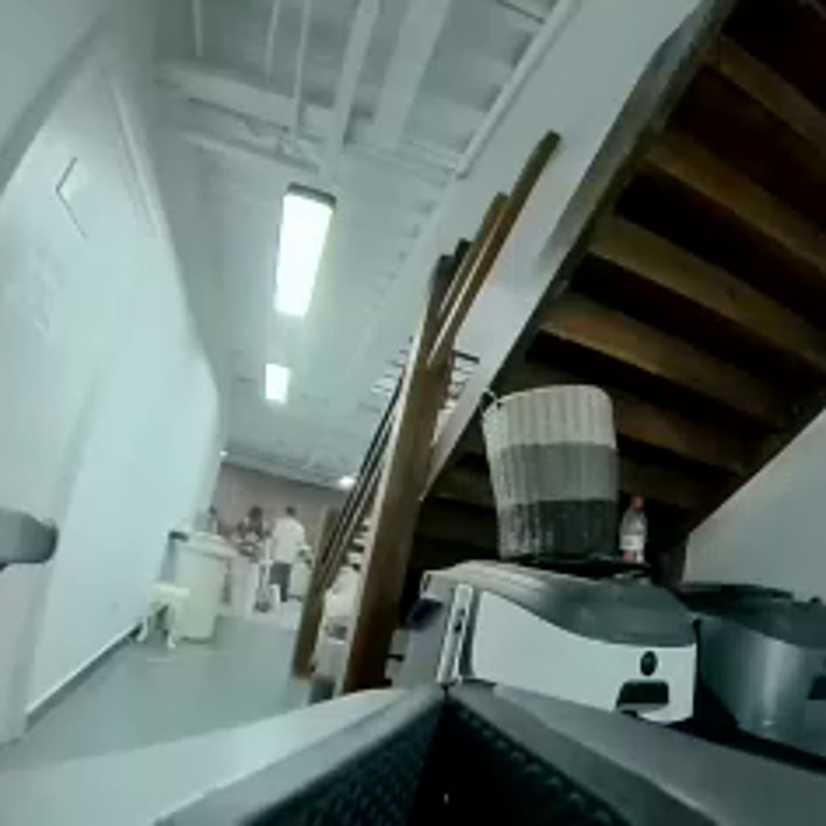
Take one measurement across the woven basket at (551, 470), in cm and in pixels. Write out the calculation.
Real size ~ 33.4 cm
Opposite edges: (490, 480), (619, 472)
Apparent size = sqrt((619 - 490)**2 + (480 - 472)**2) = 129 px
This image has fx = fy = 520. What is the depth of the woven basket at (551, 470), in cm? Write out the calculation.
Distance = focal length * real size / apparent size = 520 * 33.4 / 129 = 134.6 cm
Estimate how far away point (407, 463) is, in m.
2.034
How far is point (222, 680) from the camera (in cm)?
289.8
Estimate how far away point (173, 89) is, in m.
1.506
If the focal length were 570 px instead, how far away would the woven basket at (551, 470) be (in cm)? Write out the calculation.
Distance = focal length * real size / apparent size = 570 * 33.4 / 129 = 147.6 cm
